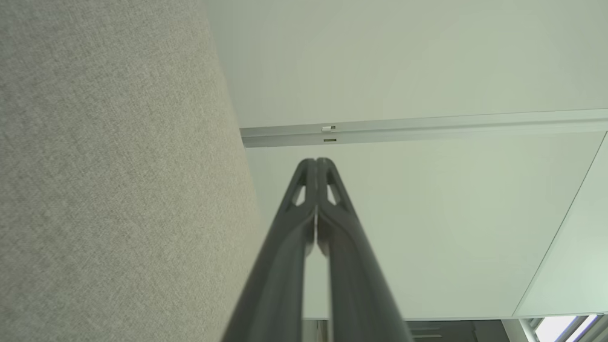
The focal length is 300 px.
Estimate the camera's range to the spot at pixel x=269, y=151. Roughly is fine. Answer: Approx. 80 cm.
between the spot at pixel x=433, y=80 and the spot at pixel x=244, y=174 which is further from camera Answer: The spot at pixel x=433, y=80.
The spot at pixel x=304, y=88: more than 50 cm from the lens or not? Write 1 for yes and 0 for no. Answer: 1
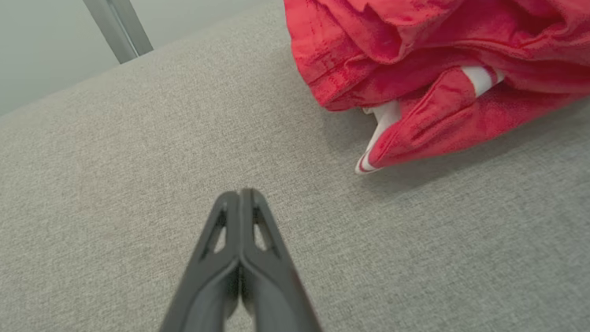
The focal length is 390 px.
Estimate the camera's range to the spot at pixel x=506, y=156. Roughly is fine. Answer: Approx. 20 cm.
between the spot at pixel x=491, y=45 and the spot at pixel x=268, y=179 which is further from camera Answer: The spot at pixel x=268, y=179.
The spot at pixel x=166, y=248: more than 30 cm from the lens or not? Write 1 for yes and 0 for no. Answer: 0
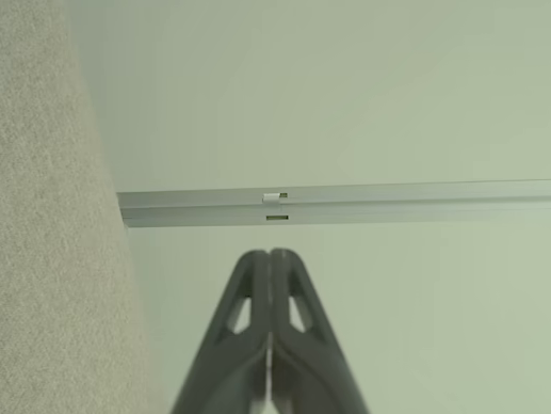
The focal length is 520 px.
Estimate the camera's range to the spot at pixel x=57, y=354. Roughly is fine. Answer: Approx. 29 cm.
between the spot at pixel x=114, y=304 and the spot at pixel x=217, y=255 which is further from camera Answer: The spot at pixel x=217, y=255.
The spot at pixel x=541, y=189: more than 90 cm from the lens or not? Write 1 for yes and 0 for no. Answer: 0
